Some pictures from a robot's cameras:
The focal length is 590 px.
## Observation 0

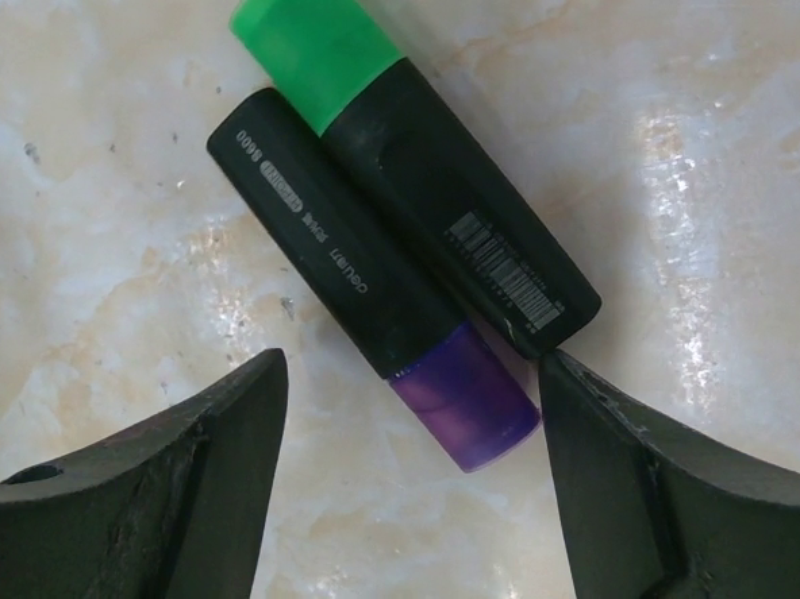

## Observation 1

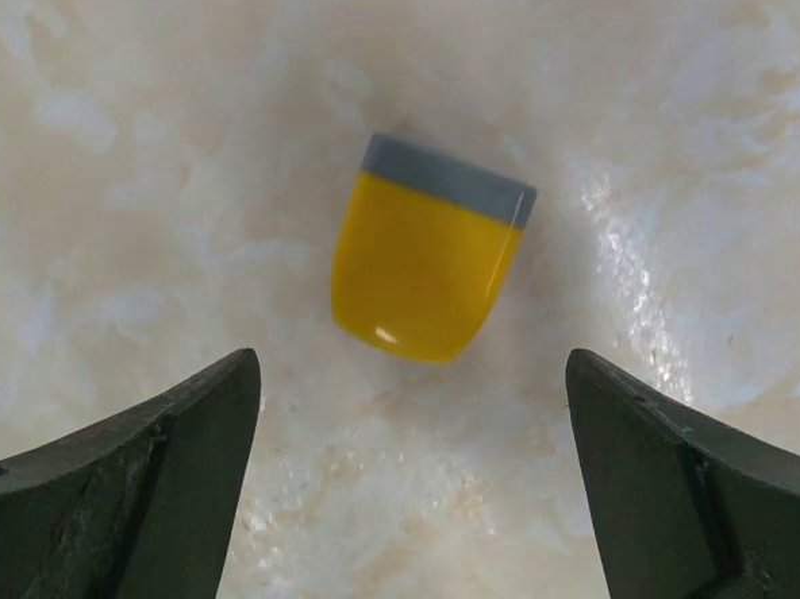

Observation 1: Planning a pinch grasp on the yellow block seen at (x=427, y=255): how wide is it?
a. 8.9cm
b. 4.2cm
b.
